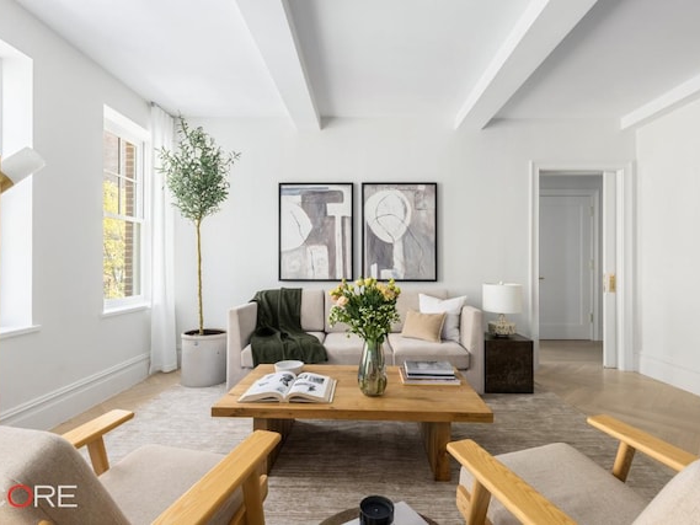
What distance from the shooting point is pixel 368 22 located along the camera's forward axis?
2.65 metres

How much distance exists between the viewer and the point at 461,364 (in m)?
3.39

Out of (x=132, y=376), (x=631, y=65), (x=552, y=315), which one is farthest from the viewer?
(x=552, y=315)

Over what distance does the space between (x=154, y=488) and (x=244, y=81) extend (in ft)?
10.5

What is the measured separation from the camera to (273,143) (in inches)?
174

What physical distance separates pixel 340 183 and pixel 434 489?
3090 millimetres

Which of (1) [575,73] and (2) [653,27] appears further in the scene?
(1) [575,73]

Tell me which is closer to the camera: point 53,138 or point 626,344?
point 53,138

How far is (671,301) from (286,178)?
393 centimetres

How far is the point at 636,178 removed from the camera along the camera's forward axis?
4285mm

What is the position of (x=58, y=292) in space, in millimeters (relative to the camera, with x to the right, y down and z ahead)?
(-2062, 209, 2985)

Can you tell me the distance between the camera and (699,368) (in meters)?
3.50

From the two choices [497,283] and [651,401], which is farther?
[497,283]

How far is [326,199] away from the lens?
4.36 meters

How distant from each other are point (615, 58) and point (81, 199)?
4158 mm

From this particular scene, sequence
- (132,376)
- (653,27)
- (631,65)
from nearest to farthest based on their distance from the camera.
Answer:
(653,27), (631,65), (132,376)

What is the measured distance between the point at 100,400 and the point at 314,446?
6.52 feet

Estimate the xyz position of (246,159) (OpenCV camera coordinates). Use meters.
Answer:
(-1.09, -1.10, 4.43)

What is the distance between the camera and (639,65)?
10.4 ft

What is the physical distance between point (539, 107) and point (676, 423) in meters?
2.93

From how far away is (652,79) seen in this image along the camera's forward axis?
11.2ft

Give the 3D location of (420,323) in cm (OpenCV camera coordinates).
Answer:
(62, 54, 365)

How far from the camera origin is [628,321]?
13.9 ft
